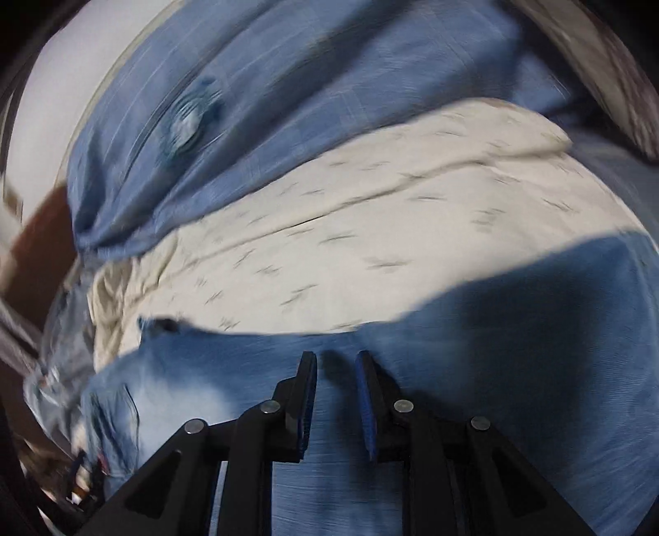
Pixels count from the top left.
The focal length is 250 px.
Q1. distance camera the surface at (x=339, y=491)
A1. ~0.091m

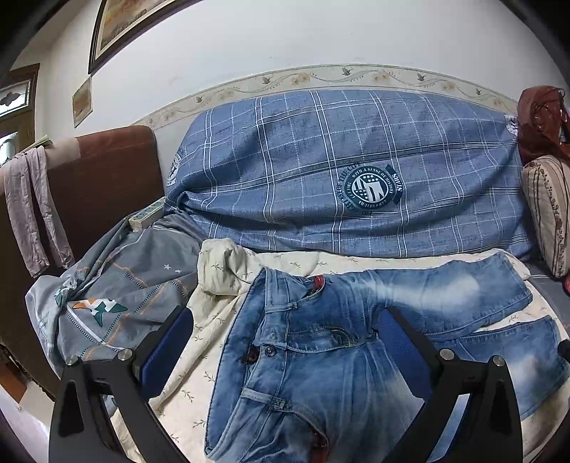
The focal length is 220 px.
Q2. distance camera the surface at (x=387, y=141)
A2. ~0.443m

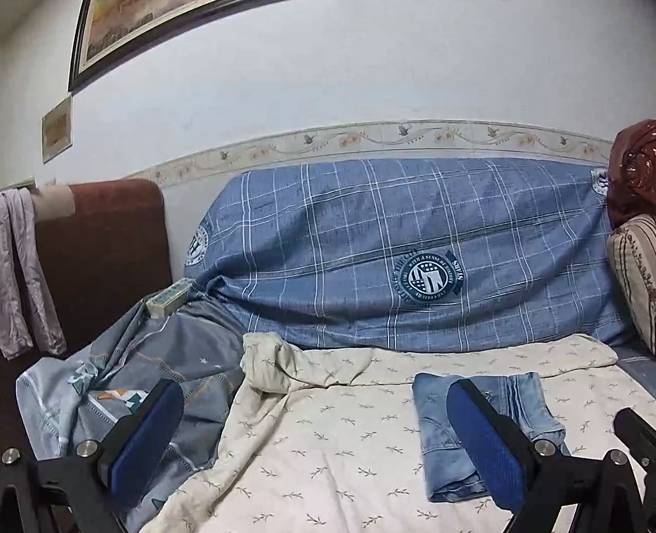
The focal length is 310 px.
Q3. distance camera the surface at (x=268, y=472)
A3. ~0.355m

